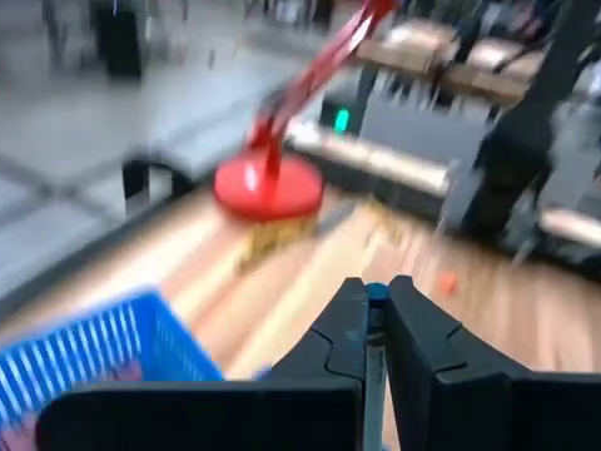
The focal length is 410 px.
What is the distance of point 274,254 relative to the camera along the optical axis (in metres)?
0.469

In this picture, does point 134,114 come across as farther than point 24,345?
Yes

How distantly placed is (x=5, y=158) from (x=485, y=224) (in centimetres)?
242.2

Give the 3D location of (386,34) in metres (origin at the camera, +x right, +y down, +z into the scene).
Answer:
(0.368, -0.815, 1.706)

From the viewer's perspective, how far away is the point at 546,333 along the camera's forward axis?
412 mm

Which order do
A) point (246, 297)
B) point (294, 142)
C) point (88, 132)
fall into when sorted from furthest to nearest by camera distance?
point (88, 132) → point (294, 142) → point (246, 297)

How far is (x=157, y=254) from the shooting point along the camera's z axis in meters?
0.446

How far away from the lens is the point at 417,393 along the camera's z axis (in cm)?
6.6

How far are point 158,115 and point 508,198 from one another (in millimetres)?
2759

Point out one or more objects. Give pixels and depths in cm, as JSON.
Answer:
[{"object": "thin crayon", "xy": [374, 297], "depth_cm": 9.2}]

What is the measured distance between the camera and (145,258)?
439 mm

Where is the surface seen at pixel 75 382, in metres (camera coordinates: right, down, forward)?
(-0.166, 0.117, 0.313)

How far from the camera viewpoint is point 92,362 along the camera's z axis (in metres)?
0.316

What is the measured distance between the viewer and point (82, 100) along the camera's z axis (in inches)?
113.48

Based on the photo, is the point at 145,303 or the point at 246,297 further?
the point at 246,297

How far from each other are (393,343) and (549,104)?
18.87 inches

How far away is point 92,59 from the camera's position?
11.267 feet

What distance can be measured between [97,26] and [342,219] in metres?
3.285
